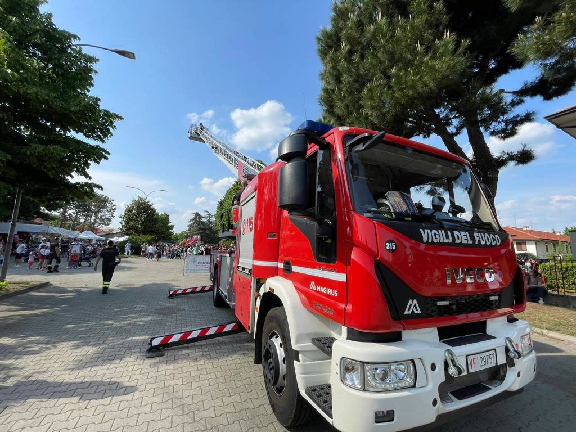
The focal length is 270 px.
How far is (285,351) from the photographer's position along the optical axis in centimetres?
246

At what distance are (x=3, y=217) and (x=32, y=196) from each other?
24226mm

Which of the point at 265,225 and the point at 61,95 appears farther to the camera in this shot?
the point at 61,95

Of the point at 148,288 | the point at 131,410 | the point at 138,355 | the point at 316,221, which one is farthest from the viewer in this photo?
the point at 148,288

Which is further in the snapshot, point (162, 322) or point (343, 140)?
point (162, 322)

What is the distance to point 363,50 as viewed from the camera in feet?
27.1

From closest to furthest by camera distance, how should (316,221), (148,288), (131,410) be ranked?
(316,221) → (131,410) → (148,288)

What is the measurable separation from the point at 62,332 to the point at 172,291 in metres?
3.13

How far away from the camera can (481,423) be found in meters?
2.68

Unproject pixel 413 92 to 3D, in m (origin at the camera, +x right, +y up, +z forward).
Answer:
(2.96, 2.92, 6.45)

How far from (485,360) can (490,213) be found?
1477 millimetres

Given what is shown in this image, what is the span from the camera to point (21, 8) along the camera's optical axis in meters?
7.05

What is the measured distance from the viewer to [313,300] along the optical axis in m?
2.32

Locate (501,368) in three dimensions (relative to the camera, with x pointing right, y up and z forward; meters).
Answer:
(1.67, -1.19, 2.13)

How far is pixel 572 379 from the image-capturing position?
3.61m

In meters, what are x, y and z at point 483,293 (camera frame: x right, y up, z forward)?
(1.57, -0.63, 2.19)

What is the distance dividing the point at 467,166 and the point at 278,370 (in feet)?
9.69

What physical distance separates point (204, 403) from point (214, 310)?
4422 mm

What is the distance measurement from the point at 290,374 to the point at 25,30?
10.2m

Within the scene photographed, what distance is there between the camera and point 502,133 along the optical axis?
25.2ft

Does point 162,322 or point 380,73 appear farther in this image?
point 380,73

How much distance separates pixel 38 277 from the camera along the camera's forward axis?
39.1 feet

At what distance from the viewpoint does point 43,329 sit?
5.35 m
